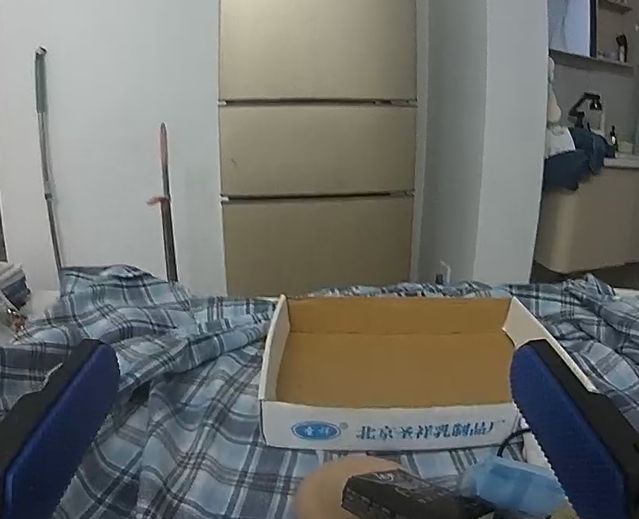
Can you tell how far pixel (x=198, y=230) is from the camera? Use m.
Close to 1.71 metres.
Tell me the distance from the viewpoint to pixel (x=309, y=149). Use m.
Somewhere near 1.19 metres.
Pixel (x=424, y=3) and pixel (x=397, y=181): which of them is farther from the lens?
That would be pixel (x=424, y=3).
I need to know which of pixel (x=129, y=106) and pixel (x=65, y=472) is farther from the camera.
Pixel (x=129, y=106) lies farther out.
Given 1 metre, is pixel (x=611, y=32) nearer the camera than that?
No.
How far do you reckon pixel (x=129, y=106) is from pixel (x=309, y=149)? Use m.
Just about 0.78 metres.
